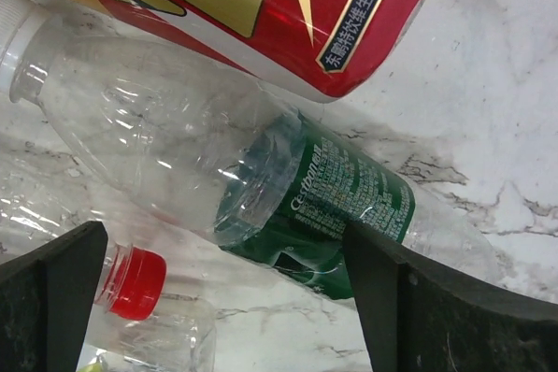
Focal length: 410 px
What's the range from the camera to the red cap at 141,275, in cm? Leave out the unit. 18.1
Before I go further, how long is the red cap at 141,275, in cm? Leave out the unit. 3.1
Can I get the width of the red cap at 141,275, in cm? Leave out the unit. 2.2
